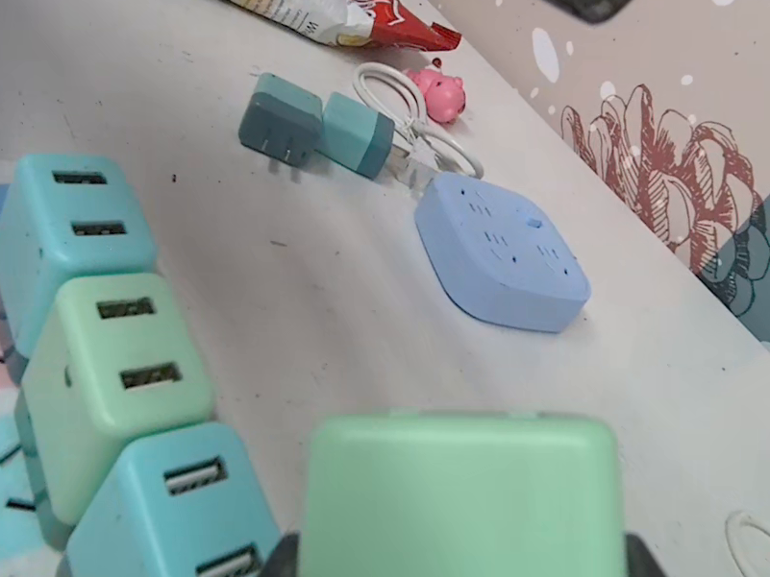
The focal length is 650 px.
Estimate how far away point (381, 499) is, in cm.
7.9
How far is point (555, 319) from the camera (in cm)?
38.0
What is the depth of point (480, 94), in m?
0.661
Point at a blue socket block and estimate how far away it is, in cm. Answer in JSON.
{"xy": [172, 540], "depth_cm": 11.8}
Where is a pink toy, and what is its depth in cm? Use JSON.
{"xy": [441, 88], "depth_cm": 52.5}
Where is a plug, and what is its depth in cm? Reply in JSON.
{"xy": [114, 384], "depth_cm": 13.5}
